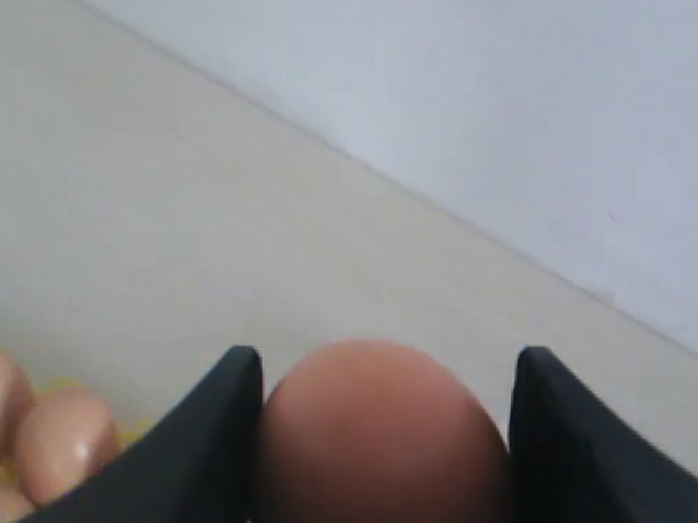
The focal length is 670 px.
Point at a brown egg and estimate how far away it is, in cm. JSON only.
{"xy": [383, 469], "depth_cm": 9.0}
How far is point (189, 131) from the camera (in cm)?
54.1
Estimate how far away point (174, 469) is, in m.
0.080
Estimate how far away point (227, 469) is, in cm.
9.6
